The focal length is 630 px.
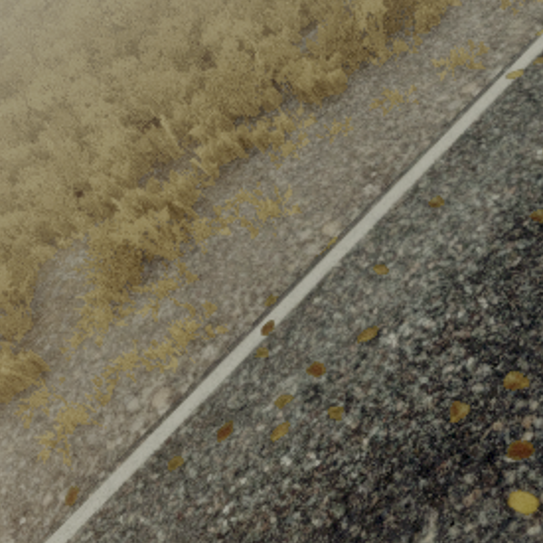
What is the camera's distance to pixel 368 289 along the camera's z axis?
4668 millimetres

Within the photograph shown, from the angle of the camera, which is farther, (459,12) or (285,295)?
(459,12)

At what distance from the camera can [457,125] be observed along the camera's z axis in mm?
5417

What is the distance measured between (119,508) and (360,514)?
5.99ft

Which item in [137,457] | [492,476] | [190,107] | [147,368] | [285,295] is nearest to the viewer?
[492,476]

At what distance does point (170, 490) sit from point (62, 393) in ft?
6.30

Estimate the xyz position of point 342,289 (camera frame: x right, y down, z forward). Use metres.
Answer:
(0.57, 0.13, 4.81)

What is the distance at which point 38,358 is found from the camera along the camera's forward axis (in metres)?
6.02

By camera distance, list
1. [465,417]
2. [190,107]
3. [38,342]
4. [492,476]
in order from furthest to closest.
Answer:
1. [190,107]
2. [38,342]
3. [465,417]
4. [492,476]

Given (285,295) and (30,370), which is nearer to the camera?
(285,295)

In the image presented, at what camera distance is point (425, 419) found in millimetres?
3730

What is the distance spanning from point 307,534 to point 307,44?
558 cm

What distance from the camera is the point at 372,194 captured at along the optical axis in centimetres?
556

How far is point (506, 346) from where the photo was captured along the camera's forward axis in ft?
12.3

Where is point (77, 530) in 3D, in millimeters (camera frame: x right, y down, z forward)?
(-1284, 1769, 4634)

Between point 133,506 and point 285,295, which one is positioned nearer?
point 133,506

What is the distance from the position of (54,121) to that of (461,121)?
22.2 feet

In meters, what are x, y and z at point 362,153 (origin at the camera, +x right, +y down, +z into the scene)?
(0.91, -1.16, 6.06)

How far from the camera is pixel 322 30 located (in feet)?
24.1

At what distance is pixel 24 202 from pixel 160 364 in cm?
431

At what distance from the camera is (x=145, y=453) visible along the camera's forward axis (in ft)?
15.7

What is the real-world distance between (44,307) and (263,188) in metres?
2.58

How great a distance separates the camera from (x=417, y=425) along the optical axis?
12.2ft
